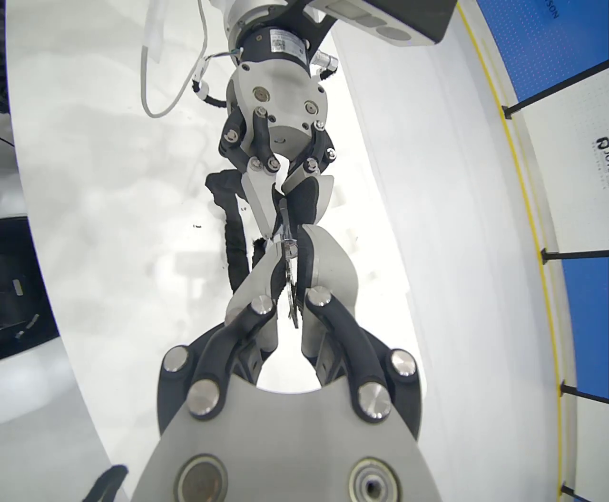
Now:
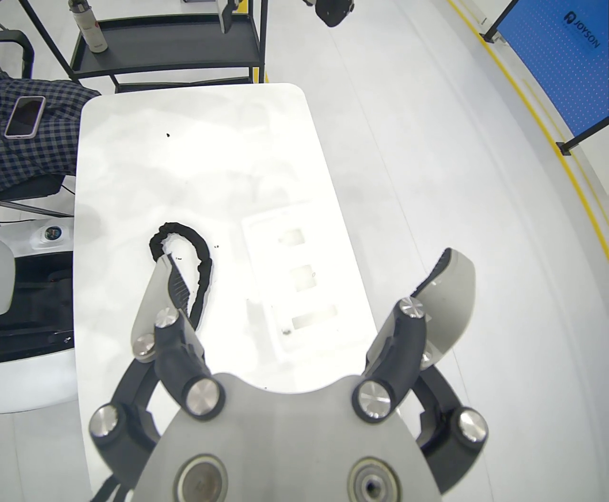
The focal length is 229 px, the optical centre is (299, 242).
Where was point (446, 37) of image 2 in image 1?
out of view
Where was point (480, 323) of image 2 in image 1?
[433, 267]
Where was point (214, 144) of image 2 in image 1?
[220, 65]
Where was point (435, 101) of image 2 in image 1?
[409, 46]
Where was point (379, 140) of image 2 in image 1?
[357, 84]
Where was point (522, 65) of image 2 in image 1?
[483, 22]
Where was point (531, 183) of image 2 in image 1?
[479, 142]
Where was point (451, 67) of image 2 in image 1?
hidden
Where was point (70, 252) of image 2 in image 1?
[0, 219]
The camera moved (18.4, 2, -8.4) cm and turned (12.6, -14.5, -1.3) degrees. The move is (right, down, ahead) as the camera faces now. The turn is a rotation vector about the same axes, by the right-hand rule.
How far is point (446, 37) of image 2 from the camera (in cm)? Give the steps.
Match in image 1: out of view, so can't triangulate
Estimated depth ≈ 191.8 cm
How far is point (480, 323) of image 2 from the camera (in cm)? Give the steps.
Match in image 1: (433, 267)
Lens distortion: too large to triangulate
Estimated depth ≈ 117.9 cm
